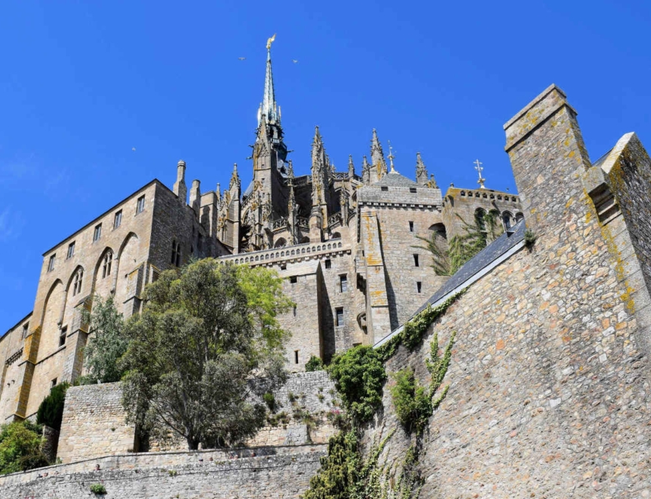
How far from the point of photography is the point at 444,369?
1584cm

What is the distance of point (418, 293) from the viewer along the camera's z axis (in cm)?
3716

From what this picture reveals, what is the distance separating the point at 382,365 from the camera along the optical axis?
724 inches

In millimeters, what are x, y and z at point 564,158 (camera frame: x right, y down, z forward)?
(4478, -1695, 14876)

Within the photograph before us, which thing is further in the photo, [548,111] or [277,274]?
[277,274]

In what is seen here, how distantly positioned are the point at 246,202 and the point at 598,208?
56634mm

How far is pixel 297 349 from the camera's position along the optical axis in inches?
1524

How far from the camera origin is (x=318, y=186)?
66126mm

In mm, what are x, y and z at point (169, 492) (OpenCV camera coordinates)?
(-3902, 6086, 19796)

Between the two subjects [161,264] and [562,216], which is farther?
[161,264]

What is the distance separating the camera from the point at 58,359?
133 feet

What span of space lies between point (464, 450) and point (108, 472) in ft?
33.6

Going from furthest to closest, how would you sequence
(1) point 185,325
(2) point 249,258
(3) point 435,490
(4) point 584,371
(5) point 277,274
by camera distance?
(2) point 249,258
(5) point 277,274
(1) point 185,325
(3) point 435,490
(4) point 584,371

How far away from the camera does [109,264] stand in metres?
42.8

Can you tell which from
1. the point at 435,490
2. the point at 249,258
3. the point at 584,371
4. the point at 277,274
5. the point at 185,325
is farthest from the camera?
the point at 249,258

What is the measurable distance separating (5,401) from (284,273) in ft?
57.2

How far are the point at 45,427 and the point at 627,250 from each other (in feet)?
77.0

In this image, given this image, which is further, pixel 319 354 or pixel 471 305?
pixel 319 354

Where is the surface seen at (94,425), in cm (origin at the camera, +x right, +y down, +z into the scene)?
(-795, 607, 2728)

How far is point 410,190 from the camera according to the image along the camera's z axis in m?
41.6

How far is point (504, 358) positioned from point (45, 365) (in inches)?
1278

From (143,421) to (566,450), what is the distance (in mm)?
15237

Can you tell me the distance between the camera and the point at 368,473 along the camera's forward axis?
1764cm
